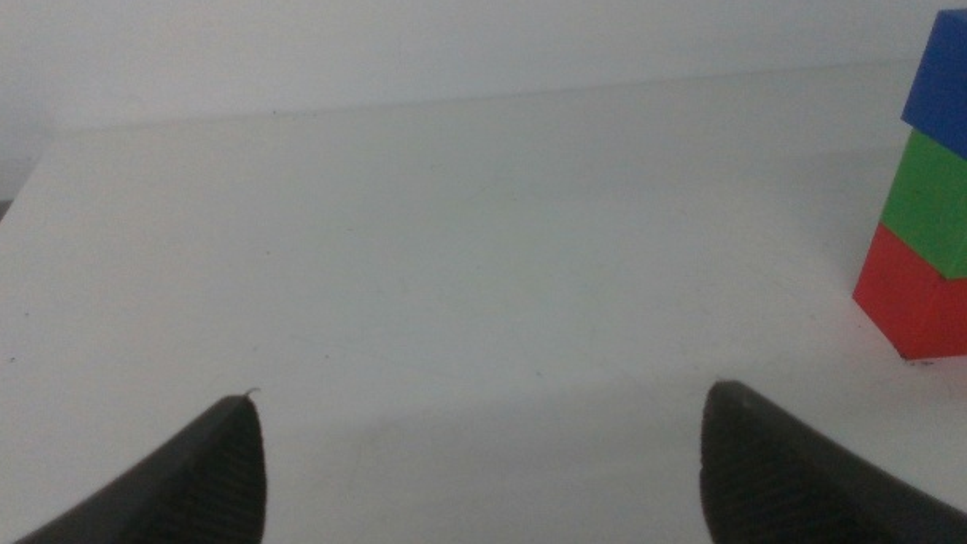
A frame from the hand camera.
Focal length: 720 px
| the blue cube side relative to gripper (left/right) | right |
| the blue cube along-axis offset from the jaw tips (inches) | 8 |
